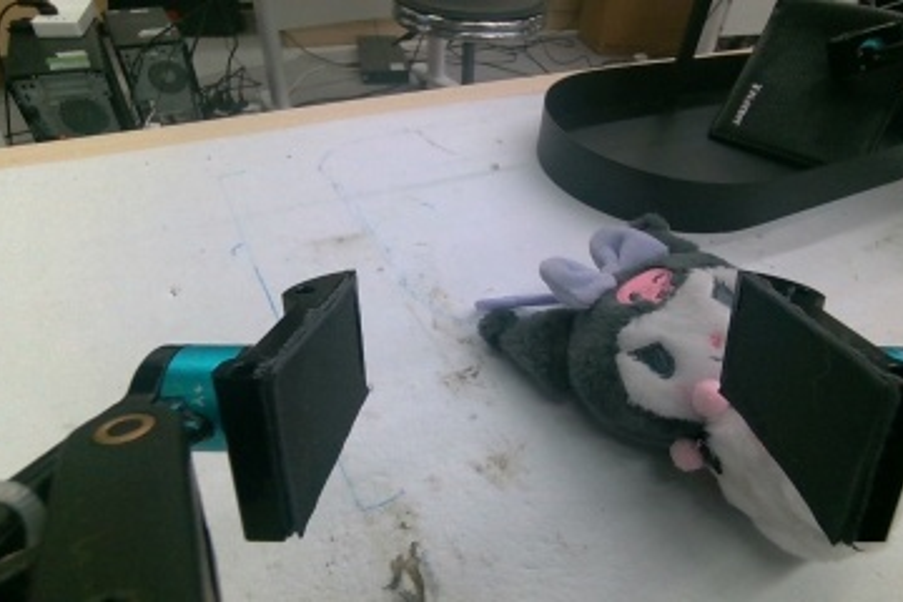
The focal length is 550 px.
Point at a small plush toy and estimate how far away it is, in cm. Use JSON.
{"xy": [623, 347], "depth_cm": 16.4}
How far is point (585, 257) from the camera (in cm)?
26.2
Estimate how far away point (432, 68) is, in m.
1.948
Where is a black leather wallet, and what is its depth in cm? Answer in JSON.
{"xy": [803, 116], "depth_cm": 35.7}
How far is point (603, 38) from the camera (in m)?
2.471
